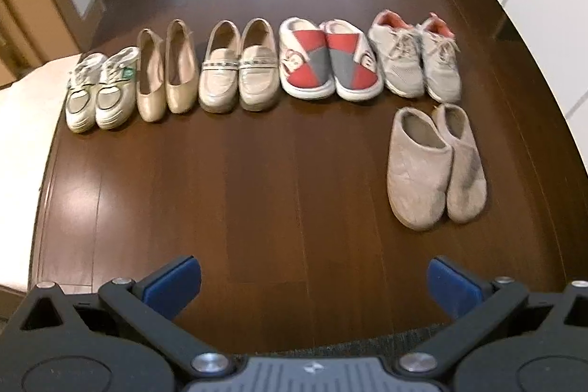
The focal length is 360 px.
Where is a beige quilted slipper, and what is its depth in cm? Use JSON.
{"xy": [419, 153], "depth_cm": 67.8}
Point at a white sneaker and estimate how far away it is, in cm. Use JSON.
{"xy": [84, 76], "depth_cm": 72.0}
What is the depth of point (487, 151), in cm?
76.9
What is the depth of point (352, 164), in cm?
73.0
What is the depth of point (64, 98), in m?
0.765
